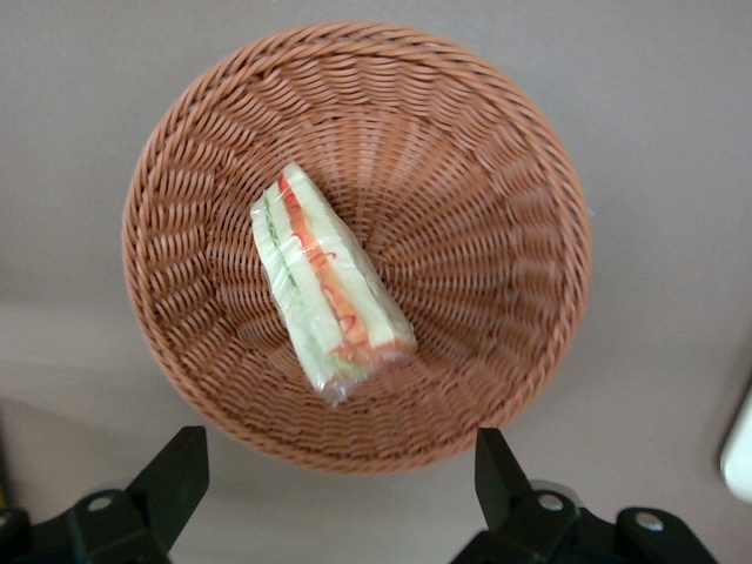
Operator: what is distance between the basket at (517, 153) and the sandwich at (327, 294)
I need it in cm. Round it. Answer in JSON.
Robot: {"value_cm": 14}
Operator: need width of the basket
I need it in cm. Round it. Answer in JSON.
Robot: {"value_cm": 29}
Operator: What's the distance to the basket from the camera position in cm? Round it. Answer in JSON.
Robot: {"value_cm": 27}
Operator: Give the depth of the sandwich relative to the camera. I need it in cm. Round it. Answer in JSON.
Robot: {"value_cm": 23}
